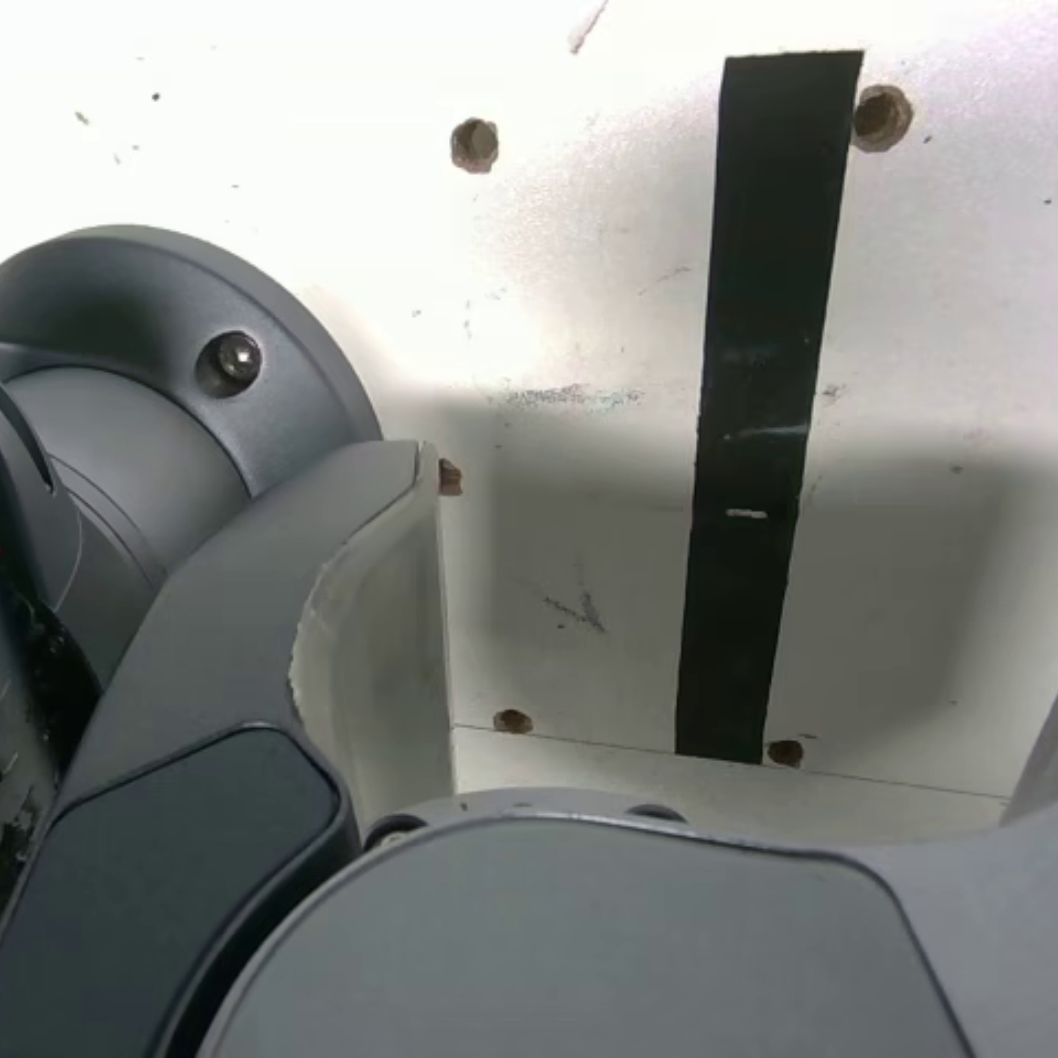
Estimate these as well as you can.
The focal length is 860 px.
Where along the depth axis is the strip, counting from the camera, in metres? Roughly is fine.
Answer: Somewhere near 0.13 metres.
Am I right that the strip is wider than 0.03 metres?
Answer: nope
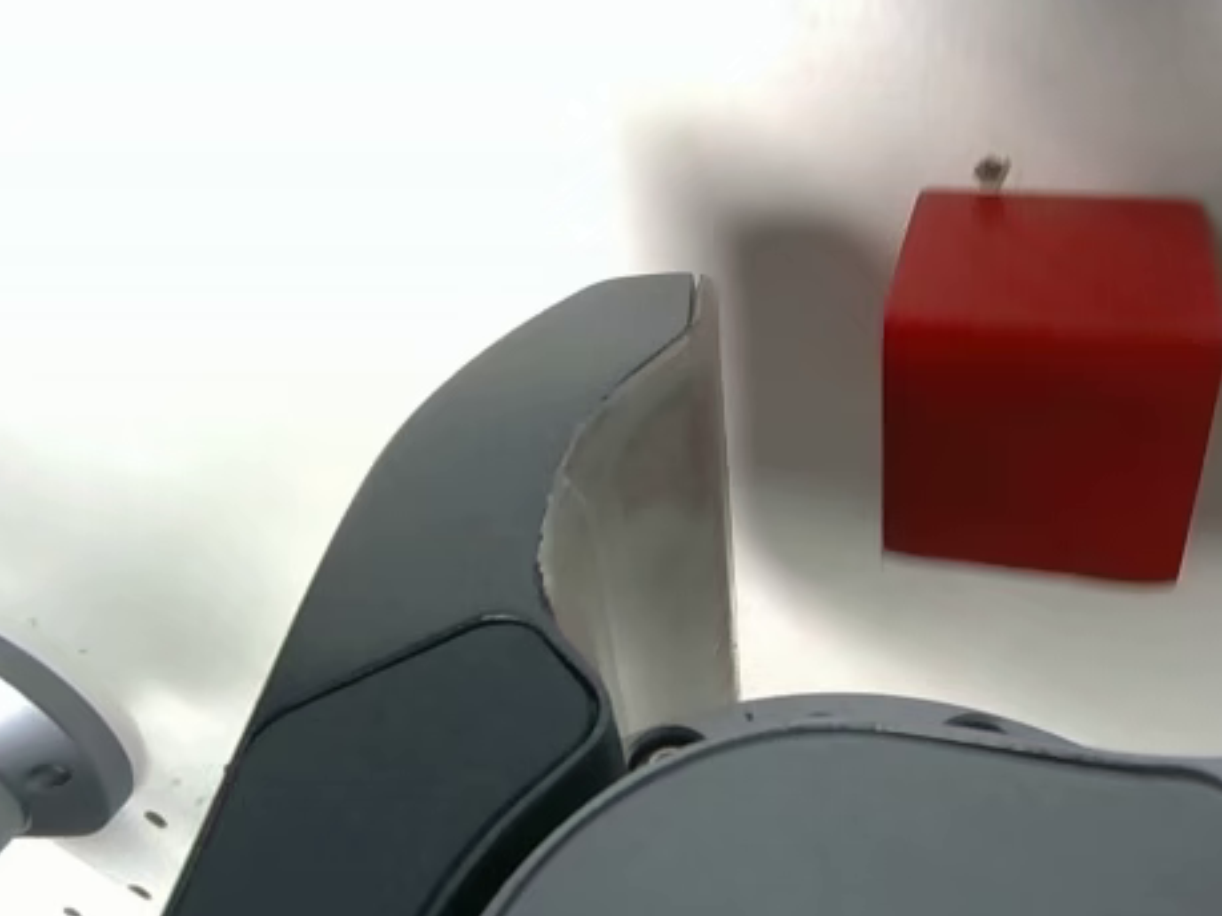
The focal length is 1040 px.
Where along the depth axis is the red cube, counting from the camera, in metres? Roughly is fine.
Answer: Somewhere near 0.13 metres.
Am I right that the red cube is wider than 0.016 metres?
Answer: yep
